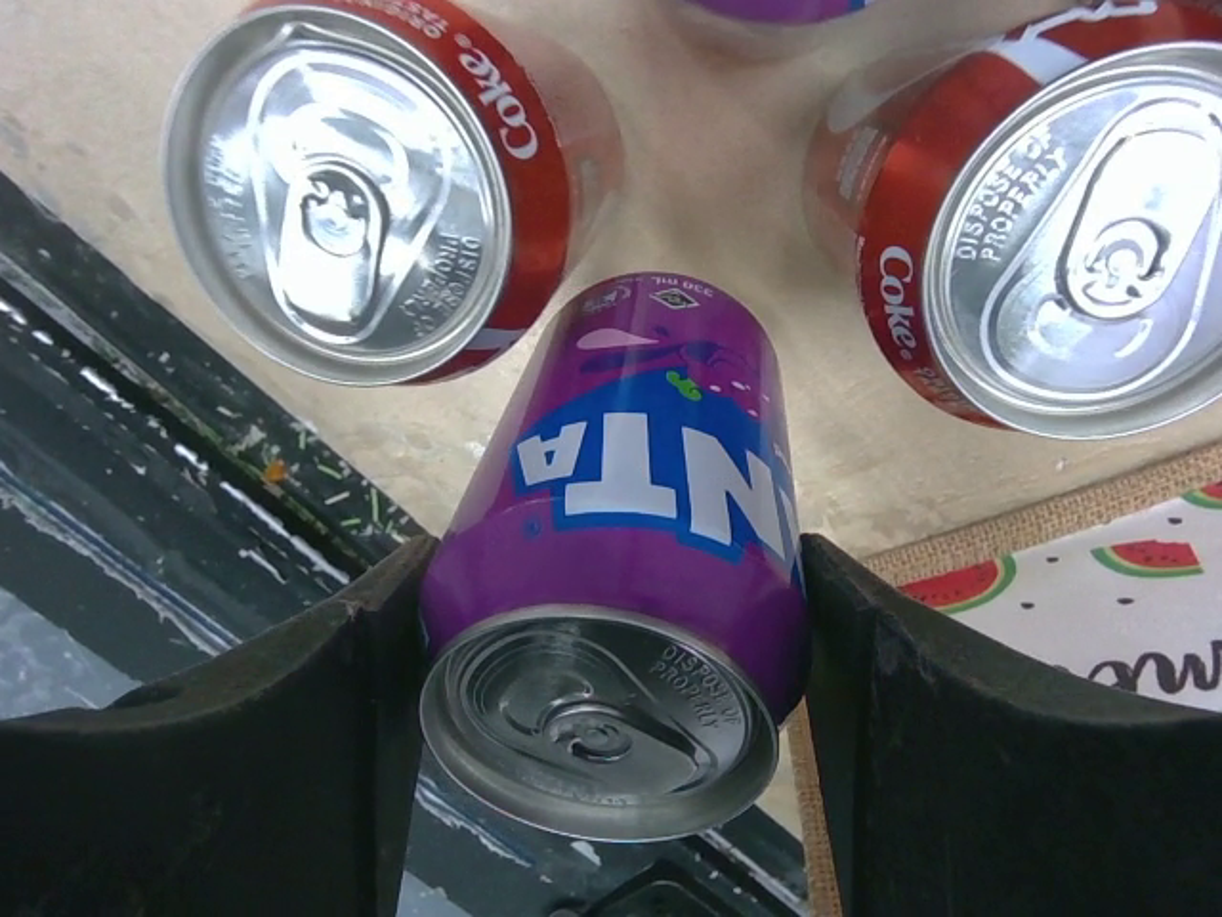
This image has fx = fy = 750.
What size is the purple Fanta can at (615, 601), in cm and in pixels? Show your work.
Physical span ≈ 11.2 cm
Edges: (615, 279), (615, 839)
Apparent span = 839 − 279 = 560 px
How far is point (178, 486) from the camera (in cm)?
27.3
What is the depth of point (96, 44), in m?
0.211
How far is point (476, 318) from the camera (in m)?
0.117
